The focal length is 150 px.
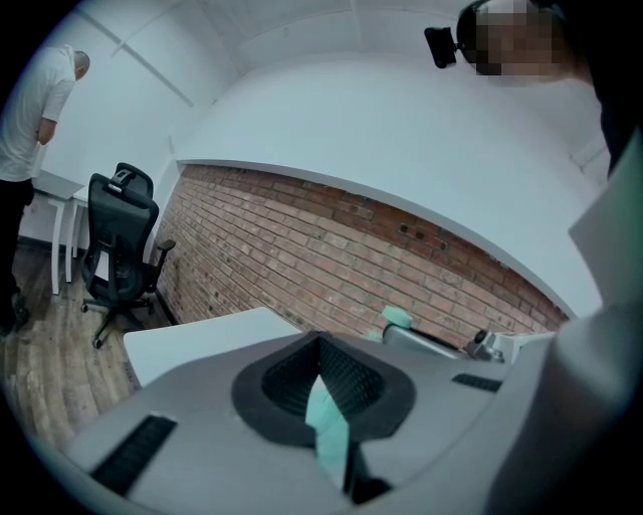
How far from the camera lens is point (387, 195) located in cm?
54.1

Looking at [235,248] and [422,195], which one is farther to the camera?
[235,248]

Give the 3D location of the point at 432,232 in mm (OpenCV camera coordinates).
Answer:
(504, -114, 583)

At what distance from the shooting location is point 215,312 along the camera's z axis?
841 mm

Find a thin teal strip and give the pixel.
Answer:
[327,427]

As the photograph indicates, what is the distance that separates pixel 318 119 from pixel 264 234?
72.1 cm

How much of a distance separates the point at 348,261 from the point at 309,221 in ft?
0.90

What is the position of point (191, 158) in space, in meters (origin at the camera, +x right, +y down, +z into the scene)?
(-1.206, -0.941, 1.015)

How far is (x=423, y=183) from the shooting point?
48.6 cm

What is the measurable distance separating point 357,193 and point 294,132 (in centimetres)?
50.9

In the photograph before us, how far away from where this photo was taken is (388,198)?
0.56 meters

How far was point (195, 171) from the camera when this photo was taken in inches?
47.38

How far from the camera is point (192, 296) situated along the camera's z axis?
0.93 m

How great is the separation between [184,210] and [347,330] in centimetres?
169.0

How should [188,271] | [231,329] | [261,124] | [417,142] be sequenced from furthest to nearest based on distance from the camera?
[188,271]
[261,124]
[417,142]
[231,329]

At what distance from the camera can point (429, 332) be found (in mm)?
529

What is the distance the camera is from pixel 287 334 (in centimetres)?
59.8

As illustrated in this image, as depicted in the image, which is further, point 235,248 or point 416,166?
point 235,248
